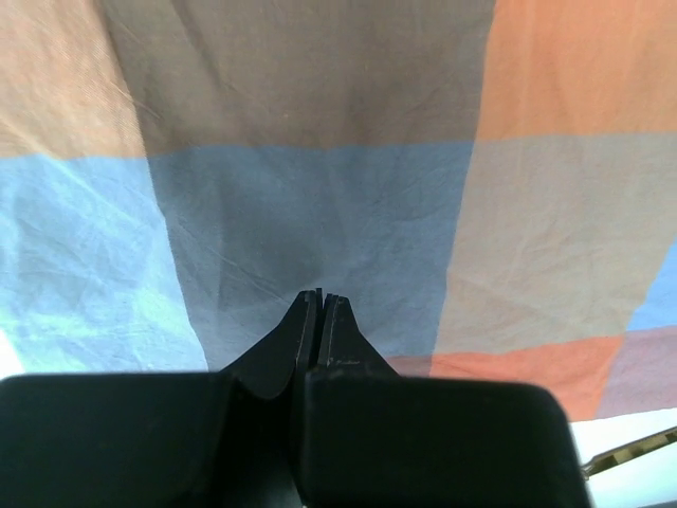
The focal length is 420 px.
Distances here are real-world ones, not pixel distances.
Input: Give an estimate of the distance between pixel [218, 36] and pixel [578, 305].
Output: 18.3 cm
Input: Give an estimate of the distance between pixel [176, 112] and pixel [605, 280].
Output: 18.8 cm
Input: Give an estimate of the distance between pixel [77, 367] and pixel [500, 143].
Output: 17.8 cm
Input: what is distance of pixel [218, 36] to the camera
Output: 10.5 cm
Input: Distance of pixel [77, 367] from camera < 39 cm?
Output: yes
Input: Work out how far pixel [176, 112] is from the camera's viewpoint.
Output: 11.3 cm
